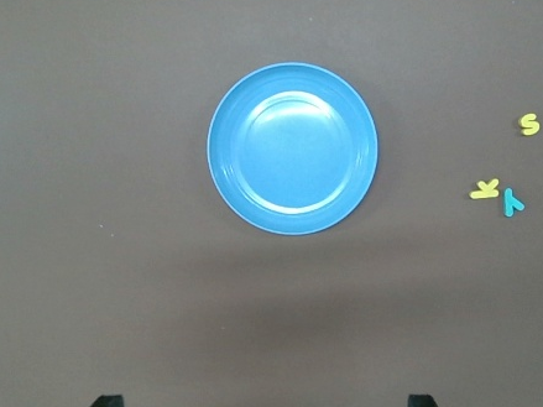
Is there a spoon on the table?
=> No, there isn't one.
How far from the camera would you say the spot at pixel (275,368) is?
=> 0.62 m
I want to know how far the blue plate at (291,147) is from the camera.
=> 0.58 m
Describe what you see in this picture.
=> A round blue plate sits on a plain grey-brown surface, with two small yellow letters and one blue letter off to its right and two dark tips at the bottom edge.
